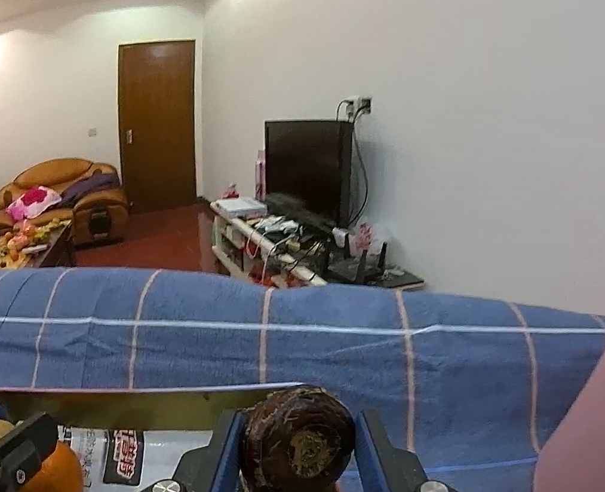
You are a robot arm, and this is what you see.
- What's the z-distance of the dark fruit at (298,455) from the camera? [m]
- 0.093 meters
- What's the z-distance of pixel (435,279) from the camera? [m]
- 1.253 meters
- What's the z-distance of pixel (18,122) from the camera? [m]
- 3.012 meters
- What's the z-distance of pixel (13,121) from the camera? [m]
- 2.974 meters
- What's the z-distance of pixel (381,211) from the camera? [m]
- 1.485 meters
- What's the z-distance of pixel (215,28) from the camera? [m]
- 3.331 meters
